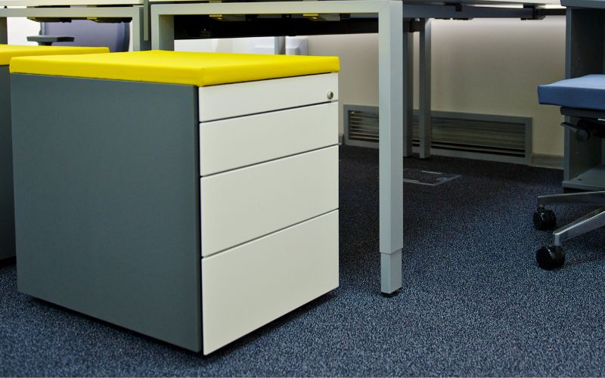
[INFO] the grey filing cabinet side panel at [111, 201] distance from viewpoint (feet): 7.5
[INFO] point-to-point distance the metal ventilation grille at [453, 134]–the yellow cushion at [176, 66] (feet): 8.2
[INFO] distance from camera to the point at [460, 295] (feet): 8.4
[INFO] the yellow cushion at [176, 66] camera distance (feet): 7.1
